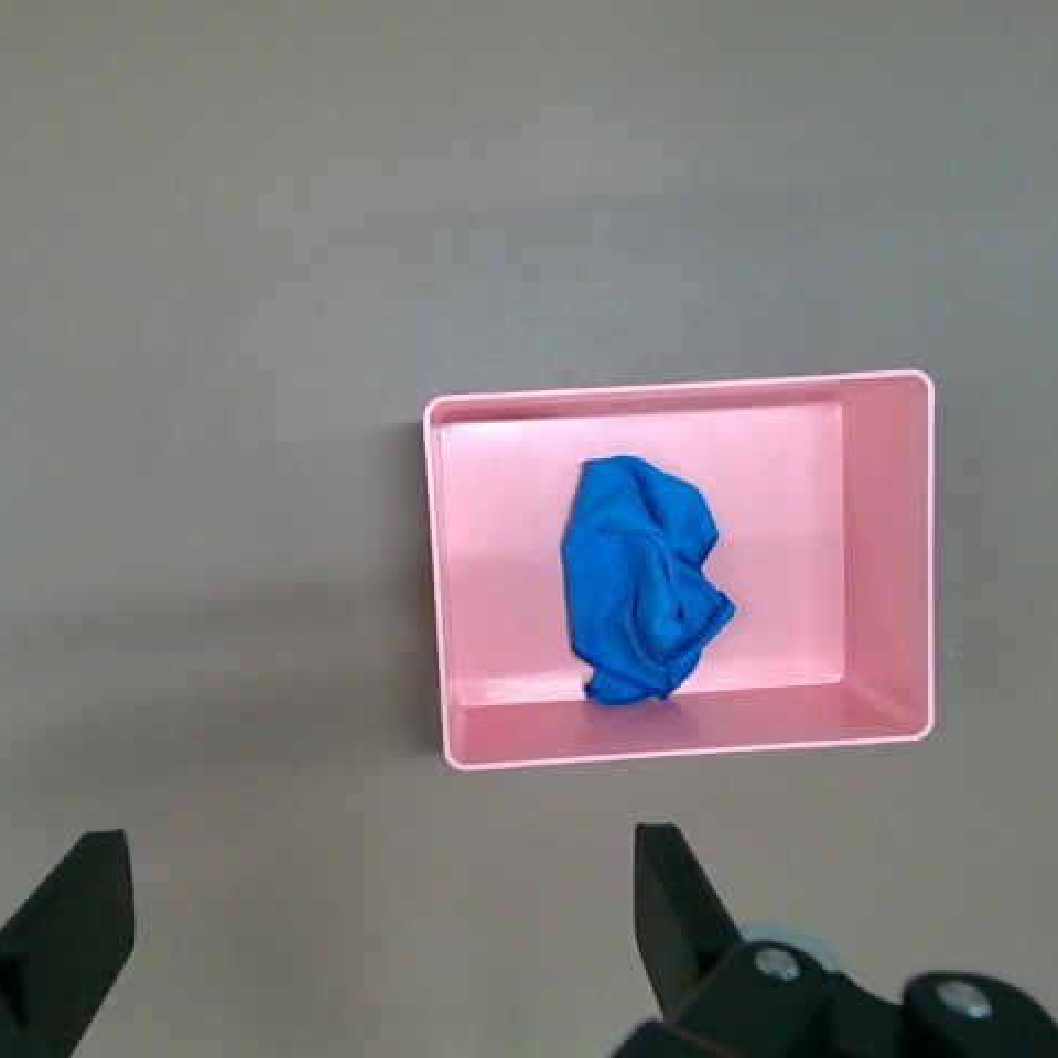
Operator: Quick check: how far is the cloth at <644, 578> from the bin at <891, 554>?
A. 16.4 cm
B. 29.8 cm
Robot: A.
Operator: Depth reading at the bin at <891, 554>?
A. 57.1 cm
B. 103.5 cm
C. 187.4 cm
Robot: A.
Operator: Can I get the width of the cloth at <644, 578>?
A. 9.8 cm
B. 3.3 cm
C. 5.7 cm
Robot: A.
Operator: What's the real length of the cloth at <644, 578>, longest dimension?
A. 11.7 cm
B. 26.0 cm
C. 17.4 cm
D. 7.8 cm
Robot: C.
